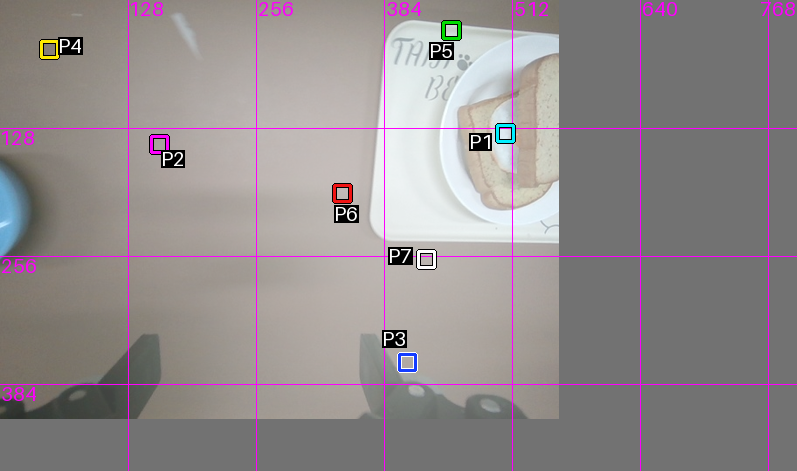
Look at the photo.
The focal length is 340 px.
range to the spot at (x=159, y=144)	39.3 cm
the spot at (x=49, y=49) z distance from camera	36.3 cm
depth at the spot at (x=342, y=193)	42.8 cm
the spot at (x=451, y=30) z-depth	40.4 cm
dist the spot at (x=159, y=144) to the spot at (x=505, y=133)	40.6 cm
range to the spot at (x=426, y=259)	45.8 cm
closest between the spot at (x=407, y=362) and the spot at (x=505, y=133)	the spot at (x=505, y=133)
